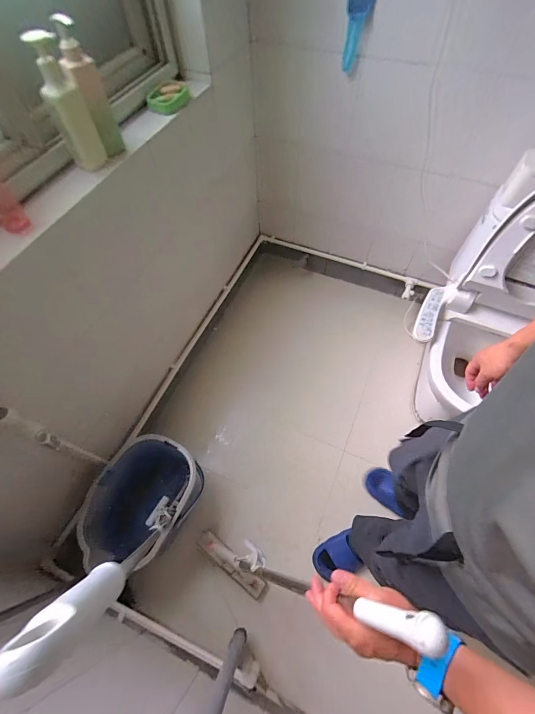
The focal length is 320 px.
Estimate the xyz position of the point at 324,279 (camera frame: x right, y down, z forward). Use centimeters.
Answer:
(34.4, -47.1, 196.1)

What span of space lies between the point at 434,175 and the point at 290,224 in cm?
70.9

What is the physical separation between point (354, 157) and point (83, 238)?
1.13 m

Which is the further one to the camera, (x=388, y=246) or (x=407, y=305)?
(x=407, y=305)

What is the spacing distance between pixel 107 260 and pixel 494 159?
1.58 metres

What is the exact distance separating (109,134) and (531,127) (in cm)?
138.3

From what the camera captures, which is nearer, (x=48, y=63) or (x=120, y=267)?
(x=48, y=63)

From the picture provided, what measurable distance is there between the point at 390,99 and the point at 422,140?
0.21 m

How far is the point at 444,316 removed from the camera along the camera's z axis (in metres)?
1.27

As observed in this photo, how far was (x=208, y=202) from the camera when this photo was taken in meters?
1.51

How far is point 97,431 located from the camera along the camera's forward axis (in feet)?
4.19

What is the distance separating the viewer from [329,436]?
161.9cm

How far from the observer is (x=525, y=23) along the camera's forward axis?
88.0 centimetres

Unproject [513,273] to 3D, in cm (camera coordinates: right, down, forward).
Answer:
(82.4, -28.0, 108.5)

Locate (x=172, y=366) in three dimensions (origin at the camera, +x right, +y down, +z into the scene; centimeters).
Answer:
(-44.5, 4.2, 151.3)

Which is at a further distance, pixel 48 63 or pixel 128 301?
pixel 128 301

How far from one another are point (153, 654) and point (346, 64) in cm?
194.4

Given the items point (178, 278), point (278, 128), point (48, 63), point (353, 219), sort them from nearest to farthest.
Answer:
point (48, 63), point (278, 128), point (353, 219), point (178, 278)

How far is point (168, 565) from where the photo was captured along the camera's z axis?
1182 millimetres

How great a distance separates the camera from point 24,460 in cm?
109.7

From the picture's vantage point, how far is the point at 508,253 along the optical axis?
3.321 feet

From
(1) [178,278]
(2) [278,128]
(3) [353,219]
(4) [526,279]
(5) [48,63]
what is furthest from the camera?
(1) [178,278]

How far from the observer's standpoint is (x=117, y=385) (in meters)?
1.40
